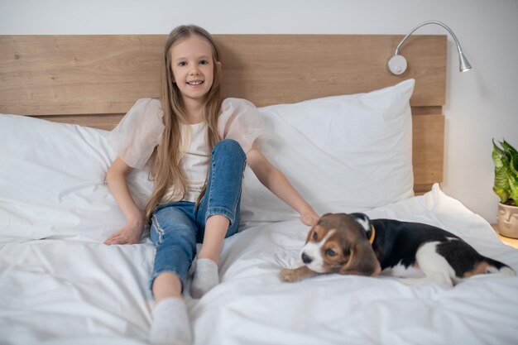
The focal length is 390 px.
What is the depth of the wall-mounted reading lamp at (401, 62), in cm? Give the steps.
Opposite edges: (387, 67), (469, 63)
Real size ≈ 33.7 cm
Size in the image = √((469 - 387)² + (67 - 63)²) = 82 px
Distance = focal length × real size / size in the image = 390 × 33.7 / 82 = 160.3 cm
